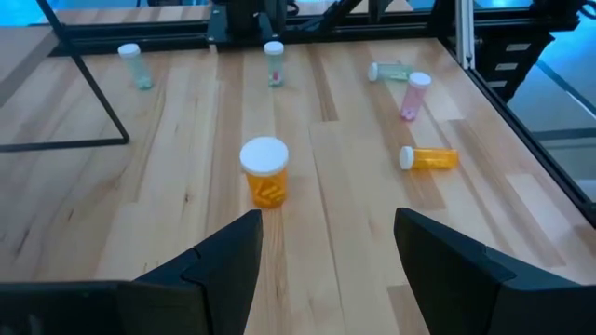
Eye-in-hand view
Comparing the pink bottle located at (419, 82) and the white-capped orange plastic medicine bottle located at (416, 157), the object at the greater distance from the gripper's fingertips is the pink bottle.
To line up with the white cap located at (264, 153), the gripper should sidestep left.
Along the image's vertical axis, the pink bottle located at (419, 82) is displaced from the white cap located at (264, 153) in this direction: up.
